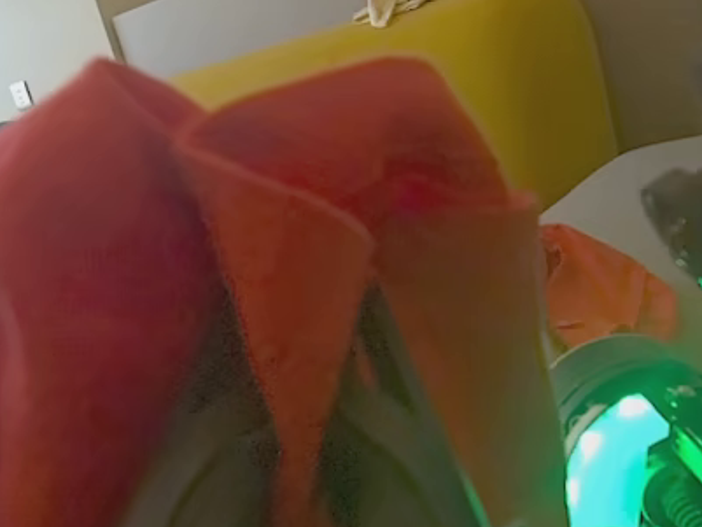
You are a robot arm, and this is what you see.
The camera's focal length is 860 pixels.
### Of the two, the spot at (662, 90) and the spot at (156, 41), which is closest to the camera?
It looks like the spot at (662, 90) is nearer.

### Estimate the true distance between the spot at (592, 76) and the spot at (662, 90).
~0.12m

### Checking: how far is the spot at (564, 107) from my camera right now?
1.37m, roughly.

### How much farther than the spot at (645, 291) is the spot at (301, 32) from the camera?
1.17m, approximately.

